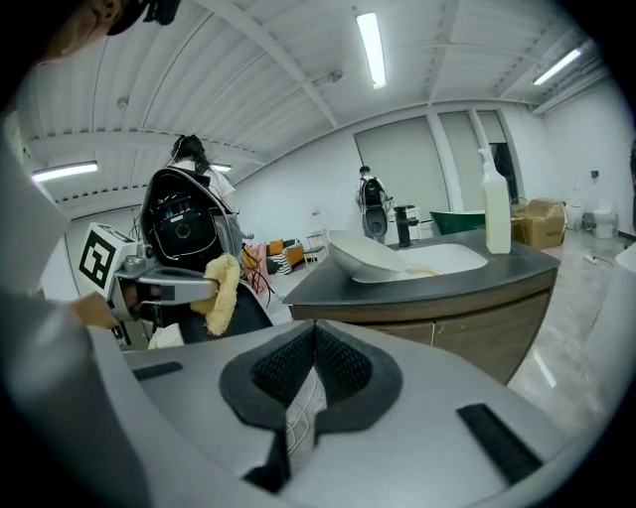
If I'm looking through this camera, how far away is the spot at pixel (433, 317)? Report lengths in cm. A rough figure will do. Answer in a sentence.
From the viewpoint of this photo, the spot at pixel (433, 317) is 28 centimetres away.

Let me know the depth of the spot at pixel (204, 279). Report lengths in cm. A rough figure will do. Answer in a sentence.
The range from the camera to the spot at pixel (204, 279) is 17 centimetres.

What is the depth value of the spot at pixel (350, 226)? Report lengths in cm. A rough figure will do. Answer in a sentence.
The camera sees the spot at pixel (350, 226) at a depth of 320 centimetres.

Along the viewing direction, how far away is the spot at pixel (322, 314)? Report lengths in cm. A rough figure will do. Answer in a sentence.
The spot at pixel (322, 314) is at a depth of 38 centimetres.

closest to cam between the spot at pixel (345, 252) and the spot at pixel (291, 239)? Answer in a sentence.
Of the spot at pixel (345, 252) and the spot at pixel (291, 239), the one in front from the camera's view is the spot at pixel (345, 252).

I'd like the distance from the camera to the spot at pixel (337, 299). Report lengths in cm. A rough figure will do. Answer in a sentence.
In this image, the depth of the spot at pixel (337, 299) is roughly 38 centimetres.

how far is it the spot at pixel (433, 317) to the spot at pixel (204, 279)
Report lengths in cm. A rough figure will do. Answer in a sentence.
Going straight from the spot at pixel (433, 317) to the spot at pixel (204, 279) covers 45 centimetres.

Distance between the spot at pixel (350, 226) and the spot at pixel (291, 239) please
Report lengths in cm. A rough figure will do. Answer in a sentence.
As the crow flies, the spot at pixel (350, 226) to the spot at pixel (291, 239) is 150 centimetres.

